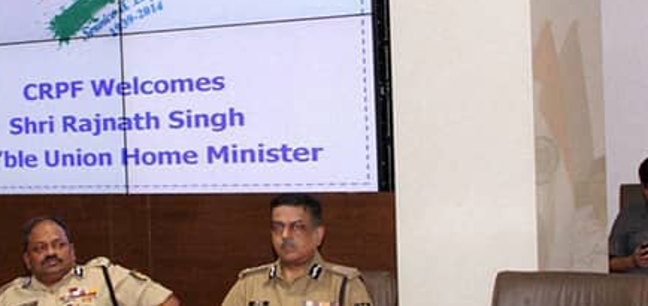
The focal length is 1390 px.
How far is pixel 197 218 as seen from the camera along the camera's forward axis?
19.5ft

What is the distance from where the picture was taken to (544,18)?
17.5 feet

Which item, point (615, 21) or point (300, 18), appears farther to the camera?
point (615, 21)

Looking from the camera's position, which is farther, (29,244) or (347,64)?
(347,64)

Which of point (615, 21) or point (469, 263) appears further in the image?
point (615, 21)

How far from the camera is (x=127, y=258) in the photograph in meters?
6.11

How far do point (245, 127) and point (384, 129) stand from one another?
2.13ft

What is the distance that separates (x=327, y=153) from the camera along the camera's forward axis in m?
5.68

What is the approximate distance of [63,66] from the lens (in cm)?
628

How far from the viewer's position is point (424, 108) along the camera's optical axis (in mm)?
5393

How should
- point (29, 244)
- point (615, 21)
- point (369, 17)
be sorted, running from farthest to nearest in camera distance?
point (615, 21), point (369, 17), point (29, 244)

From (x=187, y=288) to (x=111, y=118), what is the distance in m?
0.84

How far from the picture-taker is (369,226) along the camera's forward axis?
5.56 m

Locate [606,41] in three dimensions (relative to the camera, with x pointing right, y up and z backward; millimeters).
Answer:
(1629, 644, -8119)

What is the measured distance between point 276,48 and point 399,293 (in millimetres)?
1137

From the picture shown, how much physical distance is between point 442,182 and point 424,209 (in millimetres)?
132

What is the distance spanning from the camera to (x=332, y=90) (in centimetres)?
567

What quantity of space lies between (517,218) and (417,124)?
536 millimetres

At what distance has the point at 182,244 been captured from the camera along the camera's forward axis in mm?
5992

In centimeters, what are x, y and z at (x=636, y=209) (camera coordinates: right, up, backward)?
(146, -27, -656)

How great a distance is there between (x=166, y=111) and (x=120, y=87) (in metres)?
0.27

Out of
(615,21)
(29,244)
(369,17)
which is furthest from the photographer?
(615,21)

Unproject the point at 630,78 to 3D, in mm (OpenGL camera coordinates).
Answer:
(1756, 426, -8065)
